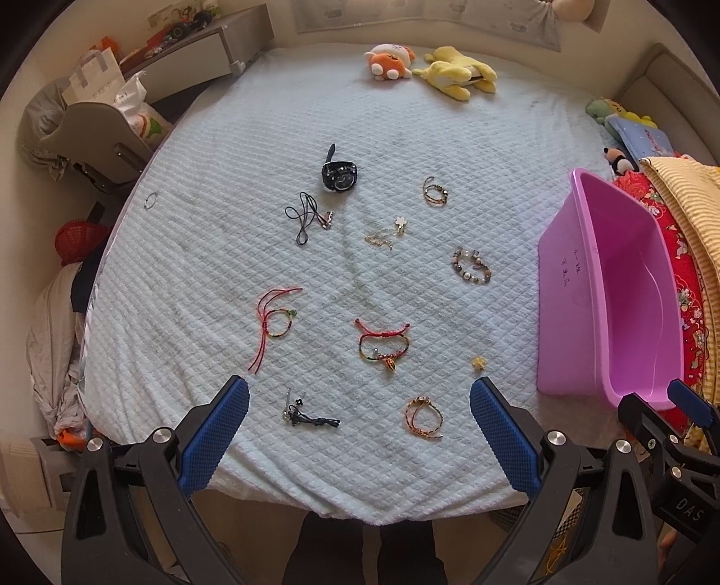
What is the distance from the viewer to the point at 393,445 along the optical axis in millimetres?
352

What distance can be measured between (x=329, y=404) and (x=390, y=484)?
0.152m

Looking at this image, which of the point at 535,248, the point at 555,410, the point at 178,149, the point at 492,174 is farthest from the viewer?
the point at 178,149

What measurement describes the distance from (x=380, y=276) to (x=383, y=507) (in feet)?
1.184

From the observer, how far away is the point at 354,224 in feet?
1.532

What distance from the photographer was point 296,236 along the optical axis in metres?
0.471

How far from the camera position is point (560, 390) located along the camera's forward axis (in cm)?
30.4

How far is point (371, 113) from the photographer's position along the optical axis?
578mm

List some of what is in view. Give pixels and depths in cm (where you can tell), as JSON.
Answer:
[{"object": "grey shelf", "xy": [198, 54]}, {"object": "chair", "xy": [90, 131]}, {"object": "beaded bracelet", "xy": [471, 267]}, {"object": "gold-orange bracelet", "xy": [423, 417]}, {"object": "black watch", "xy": [340, 174], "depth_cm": 46.1}, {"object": "small ring", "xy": [151, 199]}]

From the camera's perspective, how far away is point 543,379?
0.349 metres

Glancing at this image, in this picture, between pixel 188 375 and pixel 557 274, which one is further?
pixel 188 375

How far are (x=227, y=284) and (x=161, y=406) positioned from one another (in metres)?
0.256

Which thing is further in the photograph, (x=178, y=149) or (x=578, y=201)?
(x=178, y=149)

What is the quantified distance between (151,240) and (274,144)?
0.365 metres

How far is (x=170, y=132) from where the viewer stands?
0.636 meters

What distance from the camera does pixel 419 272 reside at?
43.4 centimetres

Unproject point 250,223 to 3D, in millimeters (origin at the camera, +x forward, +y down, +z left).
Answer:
(483, -147, 210)

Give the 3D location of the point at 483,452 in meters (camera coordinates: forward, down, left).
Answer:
(0.342, 0.229, -0.186)
